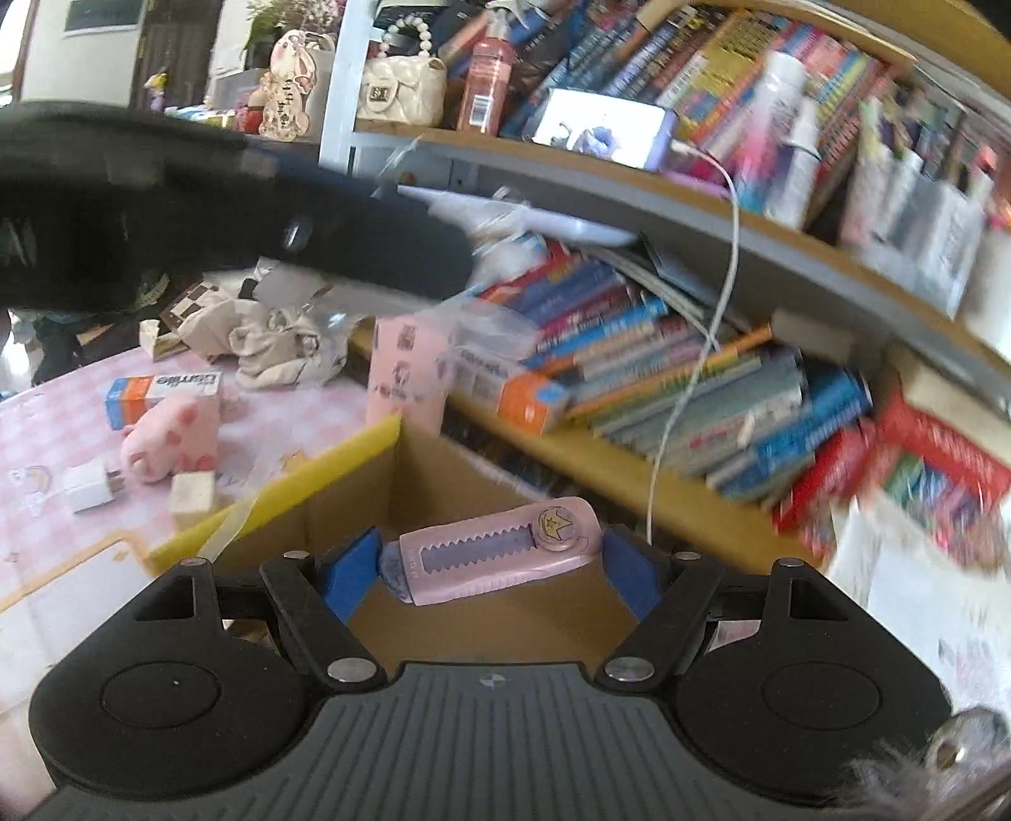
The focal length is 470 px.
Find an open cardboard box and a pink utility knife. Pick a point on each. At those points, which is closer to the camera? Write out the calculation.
Open cardboard box: at (354, 480), depth ~ 33.5 cm
Pink utility knife: at (500, 556), depth ~ 13.9 cm
Compare the depths: 13.9 < 33.5
Answer: pink utility knife
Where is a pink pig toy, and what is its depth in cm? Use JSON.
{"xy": [171, 443], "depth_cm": 36.9}
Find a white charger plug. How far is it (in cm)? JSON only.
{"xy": [89, 487], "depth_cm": 32.0}
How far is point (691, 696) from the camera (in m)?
0.05
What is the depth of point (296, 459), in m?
0.46
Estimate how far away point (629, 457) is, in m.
0.51
